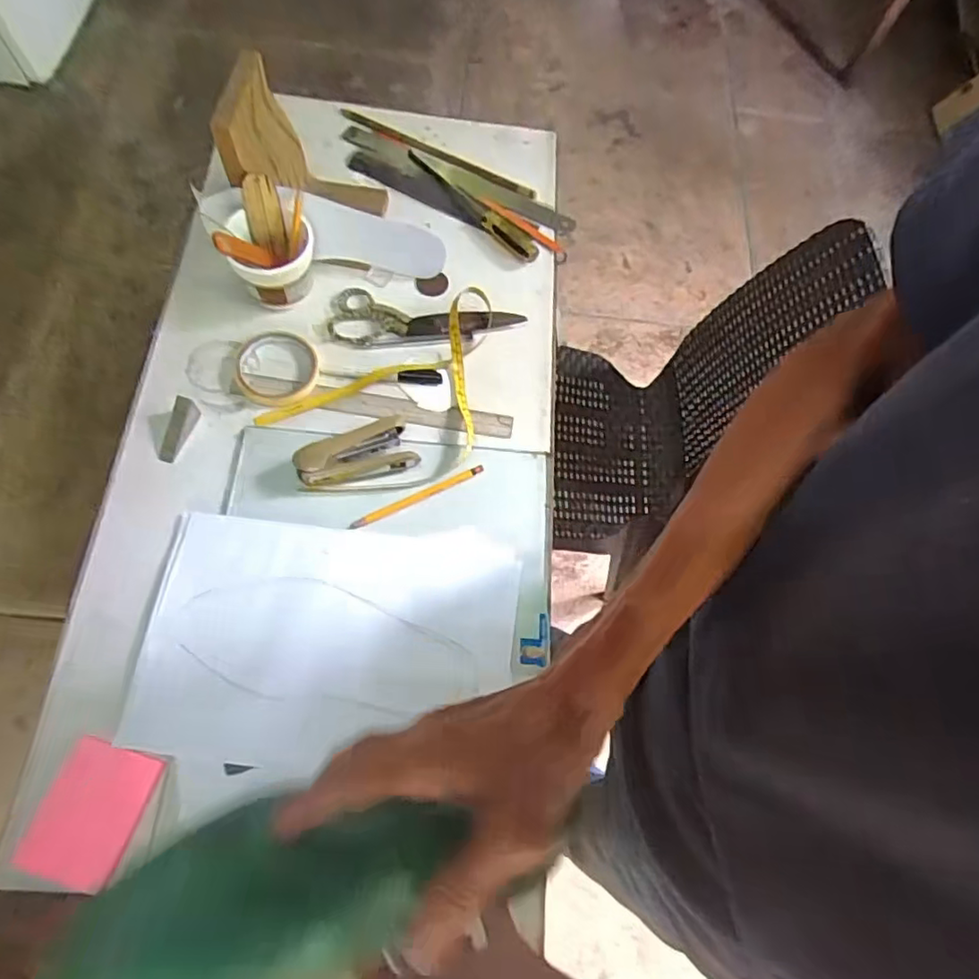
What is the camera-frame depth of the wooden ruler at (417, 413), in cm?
65.7
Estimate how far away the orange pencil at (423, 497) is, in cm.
62.4
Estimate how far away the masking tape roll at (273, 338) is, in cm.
65.0
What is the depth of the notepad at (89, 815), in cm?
49.4
